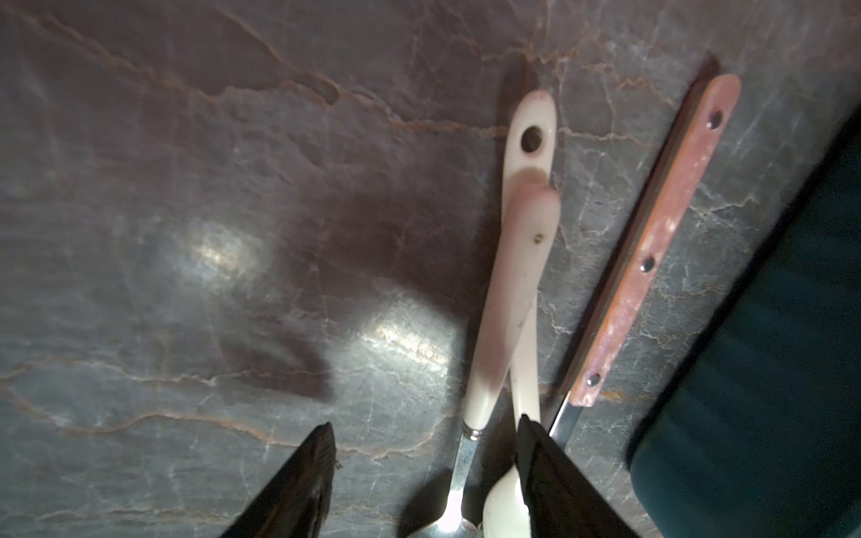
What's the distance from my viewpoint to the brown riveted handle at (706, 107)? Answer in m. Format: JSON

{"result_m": 0.093}

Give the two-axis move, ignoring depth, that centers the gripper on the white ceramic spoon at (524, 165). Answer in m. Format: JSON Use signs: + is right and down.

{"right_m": 0.028, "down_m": -0.073}

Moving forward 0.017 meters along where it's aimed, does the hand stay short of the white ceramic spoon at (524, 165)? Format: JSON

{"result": true}

